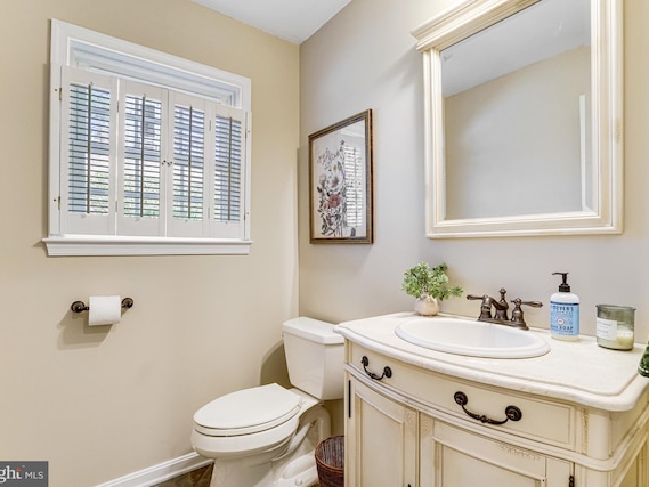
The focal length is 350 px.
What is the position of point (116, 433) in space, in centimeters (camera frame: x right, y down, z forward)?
(-99, 91, 170)

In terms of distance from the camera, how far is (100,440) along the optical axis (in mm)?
1666

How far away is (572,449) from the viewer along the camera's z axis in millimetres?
686

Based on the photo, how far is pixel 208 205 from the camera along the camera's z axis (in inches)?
77.0

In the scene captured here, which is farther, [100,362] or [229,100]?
[229,100]

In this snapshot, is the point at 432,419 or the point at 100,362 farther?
the point at 100,362

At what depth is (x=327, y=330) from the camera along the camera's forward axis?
1.82m

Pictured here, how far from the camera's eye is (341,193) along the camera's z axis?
1.94 meters

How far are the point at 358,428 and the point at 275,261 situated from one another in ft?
4.03

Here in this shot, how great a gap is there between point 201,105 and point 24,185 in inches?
34.5

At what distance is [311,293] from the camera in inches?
87.0

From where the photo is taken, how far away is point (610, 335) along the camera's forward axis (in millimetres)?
916

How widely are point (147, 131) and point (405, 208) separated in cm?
132

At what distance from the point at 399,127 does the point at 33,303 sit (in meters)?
1.77

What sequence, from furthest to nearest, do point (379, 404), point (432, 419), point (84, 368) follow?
point (84, 368) → point (379, 404) → point (432, 419)

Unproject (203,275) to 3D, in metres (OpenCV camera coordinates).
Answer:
(-0.66, 0.17, 1.95)

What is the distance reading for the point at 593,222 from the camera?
1012 millimetres

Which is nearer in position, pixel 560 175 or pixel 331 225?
pixel 560 175

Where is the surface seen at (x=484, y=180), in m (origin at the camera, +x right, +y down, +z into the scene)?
(0.61, -0.24, 1.32)

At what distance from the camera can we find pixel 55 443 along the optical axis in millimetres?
1565

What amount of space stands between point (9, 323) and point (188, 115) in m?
1.22

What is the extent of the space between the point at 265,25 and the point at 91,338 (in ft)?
6.36

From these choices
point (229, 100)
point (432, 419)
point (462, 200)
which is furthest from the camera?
point (229, 100)
